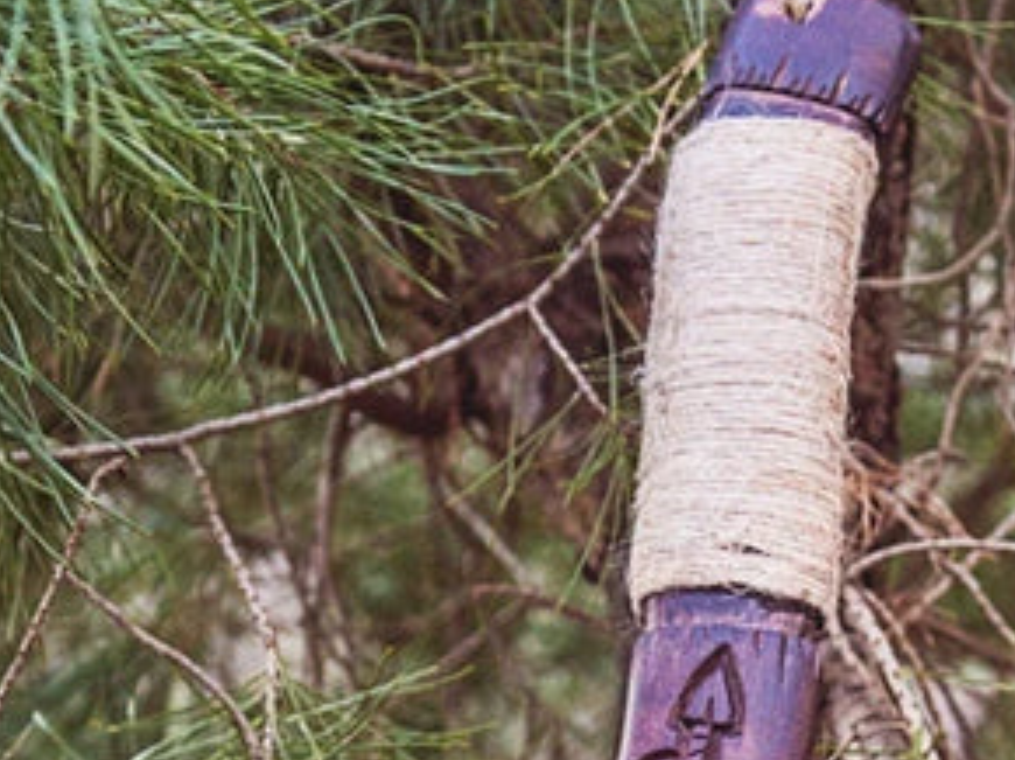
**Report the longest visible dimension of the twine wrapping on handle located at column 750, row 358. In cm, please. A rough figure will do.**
9 centimeters

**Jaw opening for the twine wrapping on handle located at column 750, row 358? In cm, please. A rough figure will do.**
4 centimeters

